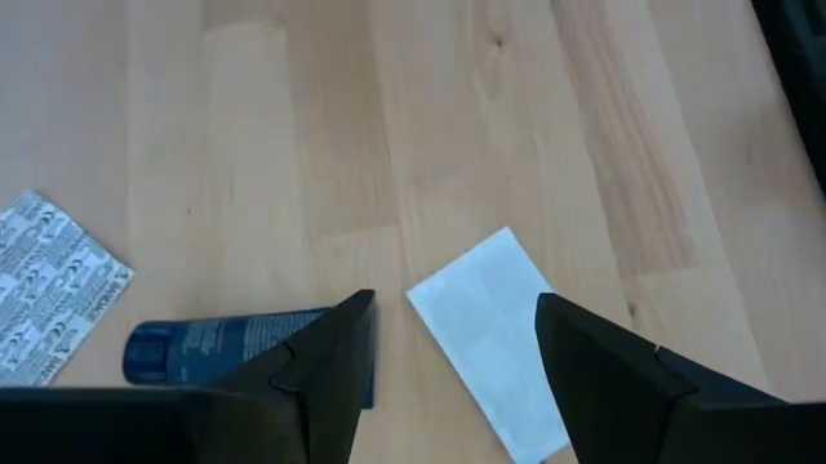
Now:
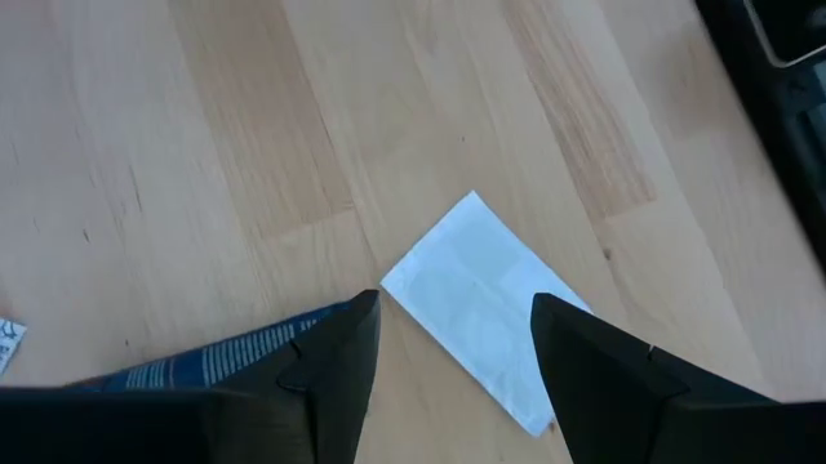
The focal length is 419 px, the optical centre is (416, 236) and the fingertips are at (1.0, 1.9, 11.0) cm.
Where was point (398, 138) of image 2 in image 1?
[449, 170]
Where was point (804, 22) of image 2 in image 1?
out of view
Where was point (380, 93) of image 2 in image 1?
[441, 130]
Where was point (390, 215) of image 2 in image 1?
[428, 236]
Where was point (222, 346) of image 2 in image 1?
[265, 318]
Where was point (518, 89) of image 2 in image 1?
[570, 141]
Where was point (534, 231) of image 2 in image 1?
[561, 274]
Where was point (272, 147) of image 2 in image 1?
[342, 164]
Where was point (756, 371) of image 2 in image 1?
out of view
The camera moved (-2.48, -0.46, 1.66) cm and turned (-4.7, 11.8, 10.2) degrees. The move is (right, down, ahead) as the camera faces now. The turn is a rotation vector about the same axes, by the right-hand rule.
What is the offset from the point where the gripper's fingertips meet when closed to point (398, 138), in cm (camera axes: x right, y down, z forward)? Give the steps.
Match in image 1: (449, 170)
Lens distortion: small
Without the rotation = (449, 170) rotated by (4.7, -11.8, -10.2) degrees = (347, 136)
Parallax in x = 347 − 398 = -51 px
Pixels from centre = 347 − 416 = -69 px
Depth = (focal length × move right − pixels from centre × move ahead) / parallax = (419 × (-2.48) − (-69) × 1.66) / (-51) = (-1039.12 − (-114.54)) / (-51) = -924.58 / (-51) = 18.1 cm
Right of the camera = (x − centre x) × depth / focal length = (398 − 416) × 18.1 / 419 = -0.8 cm
Down from the camera = (y − centre y) × depth / focal length = (138 − 236) × 18.1 / 419 = -4.2 cm
Offset = (right, down, depth) − fingertips = (-0.8, -4.2, 18.1) − (1.0, 1.9, 11.0) = (-1.8, -6.1, 7.1) cm
Would closing now pinch that exact spot? no
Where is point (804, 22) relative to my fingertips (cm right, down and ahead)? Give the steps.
Match in image 1: out of view, so can't triangulate
Depth by eye ≈ 16.8 cm
Right of the camera ≈ 15.7 cm
Down from the camera ≈ -8.7 cm
Offset = (right, down, depth) − fingertips = (15.7, -8.7, 16.8) − (1.0, 1.9, 11.0) = (14.7, -10.6, 5.8) cm
Would closing now pinch that exact spot? no
